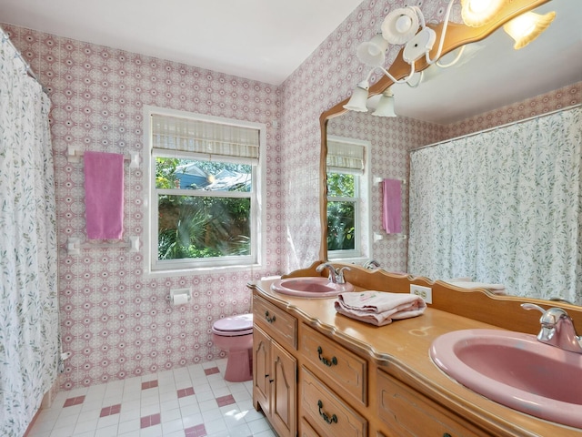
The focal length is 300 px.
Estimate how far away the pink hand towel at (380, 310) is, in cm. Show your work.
Opposite edges: (334, 305), (424, 312)
Physical size ≈ 36.1 cm
Apparent size = √((424 - 334)² + (312 - 305)²) = 90 px
Depth = focal length × physical size / apparent size = 300 × 36.1 / 90 = 120.3 cm
